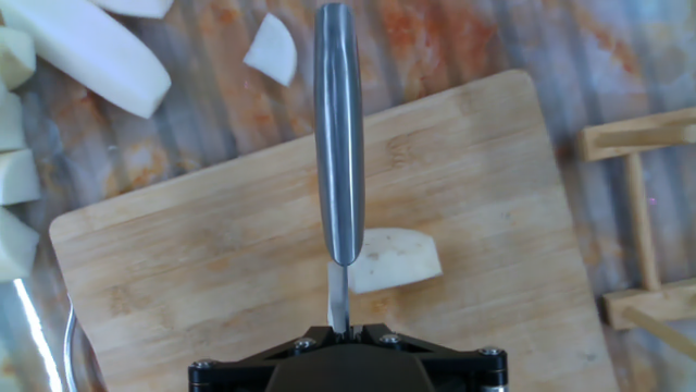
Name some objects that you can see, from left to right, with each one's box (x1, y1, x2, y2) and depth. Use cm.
white vegetable piece: [0, 0, 171, 118]; 31.3 cm
white vegetable piece: [0, 149, 40, 205]; 33.3 cm
white vegetable piece: [0, 27, 36, 90]; 31.0 cm
white vegetable piece: [0, 207, 39, 282]; 33.0 cm
white vegetable piece: [0, 93, 27, 151]; 33.4 cm
wooden cutting board: [50, 71, 617, 392]; 33.0 cm
white vegetable piece: [244, 14, 297, 86]; 33.1 cm
white vegetable piece: [348, 229, 443, 294]; 29.7 cm
wooden rack: [579, 108, 696, 360]; 31.9 cm

